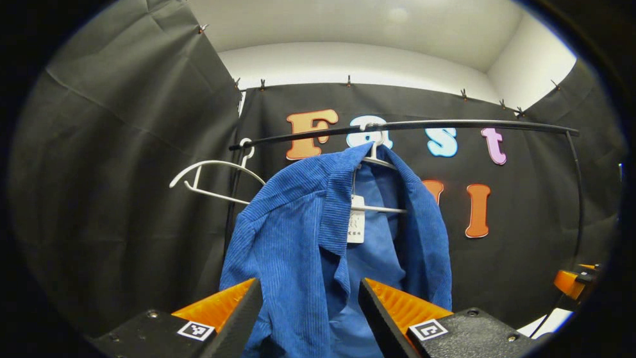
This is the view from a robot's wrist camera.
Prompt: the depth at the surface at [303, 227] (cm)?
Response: 26.8cm

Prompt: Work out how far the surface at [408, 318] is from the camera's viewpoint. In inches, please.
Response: 3.2in

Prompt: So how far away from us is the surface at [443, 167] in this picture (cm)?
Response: 89.3cm

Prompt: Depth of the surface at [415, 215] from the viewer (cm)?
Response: 30.0cm

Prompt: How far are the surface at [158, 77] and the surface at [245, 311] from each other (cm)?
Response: 75.5cm

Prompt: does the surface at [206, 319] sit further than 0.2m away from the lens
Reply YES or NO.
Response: NO

